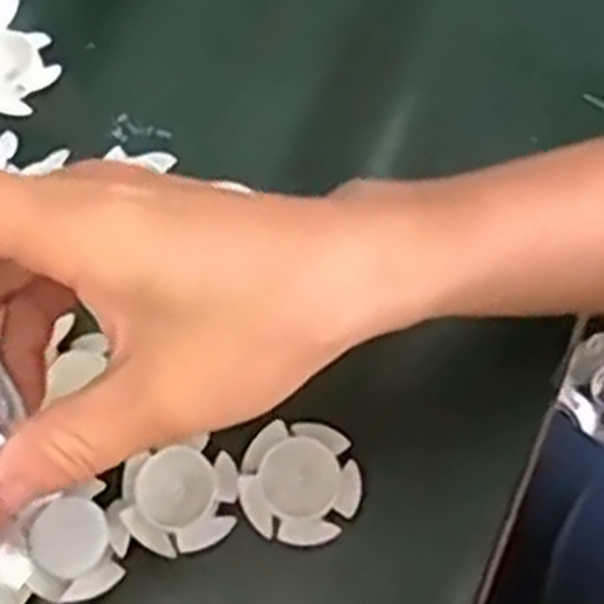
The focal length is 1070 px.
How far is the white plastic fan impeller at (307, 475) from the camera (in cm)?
36.6
